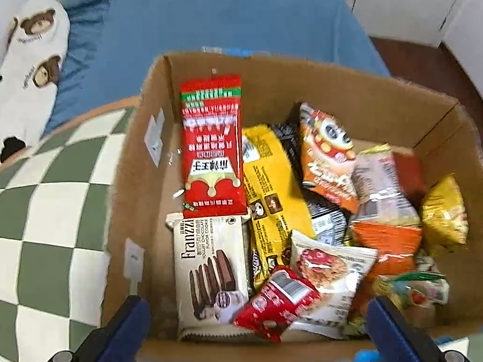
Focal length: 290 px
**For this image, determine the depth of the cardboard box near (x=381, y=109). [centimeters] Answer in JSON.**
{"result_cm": 28.9}

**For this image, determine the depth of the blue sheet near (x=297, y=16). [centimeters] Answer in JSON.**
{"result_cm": 91.2}

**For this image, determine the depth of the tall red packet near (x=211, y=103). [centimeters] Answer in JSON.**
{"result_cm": 25.6}

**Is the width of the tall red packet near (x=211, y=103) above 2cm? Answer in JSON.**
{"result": true}

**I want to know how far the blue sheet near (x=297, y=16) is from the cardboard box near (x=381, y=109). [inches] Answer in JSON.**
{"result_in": 34.9}

